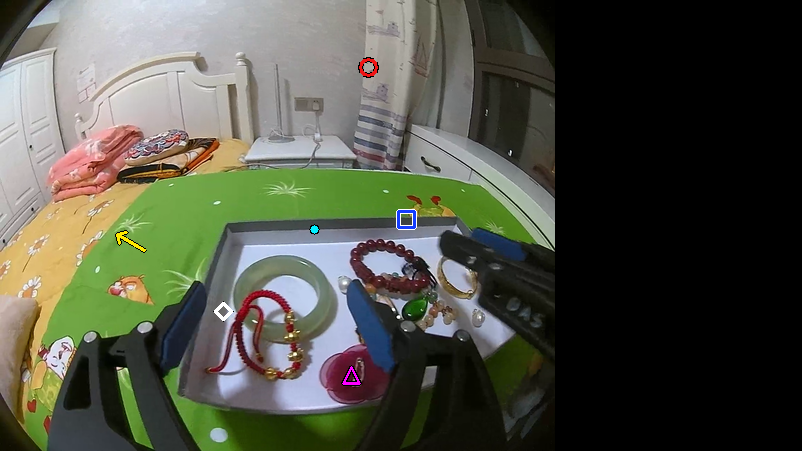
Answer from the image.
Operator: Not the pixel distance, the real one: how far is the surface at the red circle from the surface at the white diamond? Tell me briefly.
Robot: About 1163 mm apart.
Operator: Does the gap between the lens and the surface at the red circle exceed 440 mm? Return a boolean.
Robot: True
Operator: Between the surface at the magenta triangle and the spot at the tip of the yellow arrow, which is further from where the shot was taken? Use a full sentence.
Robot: It's the spot at the tip of the yellow arrow.
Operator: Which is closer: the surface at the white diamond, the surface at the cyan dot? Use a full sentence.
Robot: The surface at the white diamond is closer to the camera.
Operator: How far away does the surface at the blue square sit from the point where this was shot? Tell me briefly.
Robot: 210 mm.
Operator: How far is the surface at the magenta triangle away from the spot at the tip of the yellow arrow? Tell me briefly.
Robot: Around 342 mm, point to point.
